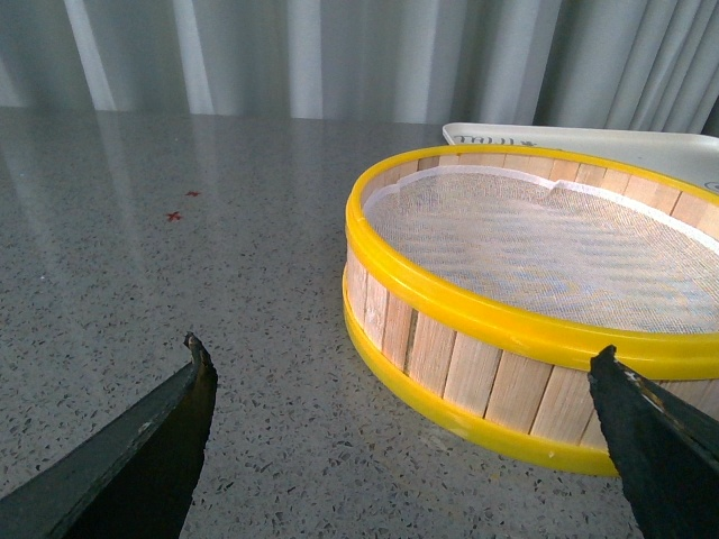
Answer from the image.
Please tell me the depth of the steamer at <539, 326> as seen from the camera. (in m) Tell me briefly. If it isn't there, say "None".
About 0.151 metres.

how far away is the point at <354, 480> from the camera in this shot
(in m) Tell me briefly.
0.171 metres from the camera.

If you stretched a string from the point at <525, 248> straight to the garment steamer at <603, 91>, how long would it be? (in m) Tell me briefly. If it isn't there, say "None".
None

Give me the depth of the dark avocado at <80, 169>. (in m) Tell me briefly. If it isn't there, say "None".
None

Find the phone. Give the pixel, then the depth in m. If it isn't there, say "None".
None

Give me the depth of the point at <288, 307>. (in m) Tell me briefly.
Roughly 0.263 metres.

